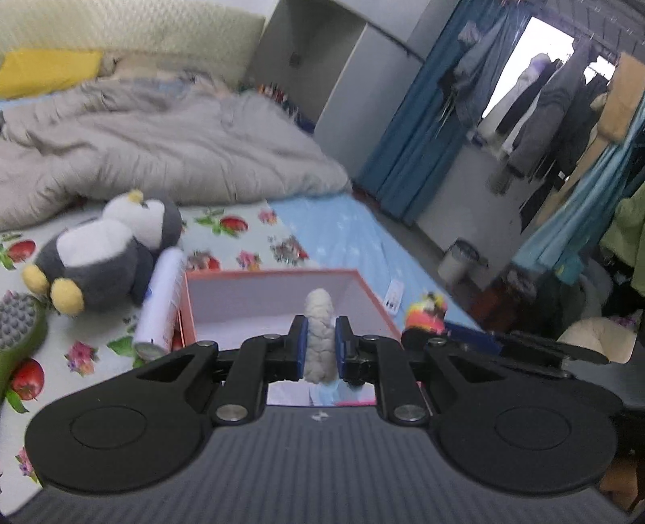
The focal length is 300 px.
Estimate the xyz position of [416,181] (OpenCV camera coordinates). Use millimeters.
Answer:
(759, -560, 2286)

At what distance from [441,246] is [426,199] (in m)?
0.411

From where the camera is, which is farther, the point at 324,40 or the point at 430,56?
the point at 430,56

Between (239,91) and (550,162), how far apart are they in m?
1.844

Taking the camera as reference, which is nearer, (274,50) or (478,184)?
(274,50)

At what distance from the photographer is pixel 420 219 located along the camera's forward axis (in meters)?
2.503

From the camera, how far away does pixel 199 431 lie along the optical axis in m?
0.050

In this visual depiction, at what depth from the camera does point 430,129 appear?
2052mm

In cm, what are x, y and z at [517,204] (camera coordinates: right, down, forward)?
(142.0, -34.3, 182.8)

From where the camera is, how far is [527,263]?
1.059 m

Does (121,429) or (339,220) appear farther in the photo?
(339,220)

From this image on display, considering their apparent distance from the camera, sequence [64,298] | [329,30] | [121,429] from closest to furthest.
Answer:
[121,429] → [64,298] → [329,30]

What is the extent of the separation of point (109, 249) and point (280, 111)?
1.084 m

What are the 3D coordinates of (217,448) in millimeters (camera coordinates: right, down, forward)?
(-20, 38, 47)

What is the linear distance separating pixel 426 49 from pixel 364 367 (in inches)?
99.44

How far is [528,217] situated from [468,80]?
70.5cm

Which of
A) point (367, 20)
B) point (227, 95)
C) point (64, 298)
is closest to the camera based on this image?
point (64, 298)

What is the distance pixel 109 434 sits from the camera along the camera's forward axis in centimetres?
4.2

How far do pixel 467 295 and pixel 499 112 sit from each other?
1.308m

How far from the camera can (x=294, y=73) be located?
1.967m

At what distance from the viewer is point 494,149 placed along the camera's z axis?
1.414m

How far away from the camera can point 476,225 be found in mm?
2117

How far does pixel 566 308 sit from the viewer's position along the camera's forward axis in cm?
114.8
